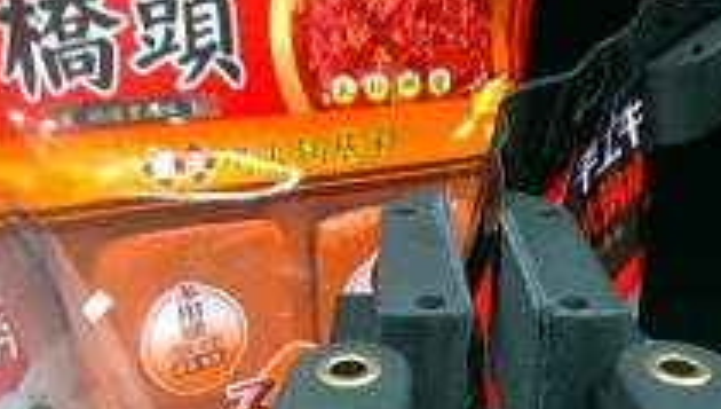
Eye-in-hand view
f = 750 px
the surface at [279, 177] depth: 24.2cm.
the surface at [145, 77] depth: 22.6cm.
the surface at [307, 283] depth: 25.1cm.
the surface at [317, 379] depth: 7.3cm.
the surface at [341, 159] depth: 25.0cm.
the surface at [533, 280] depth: 8.9cm.
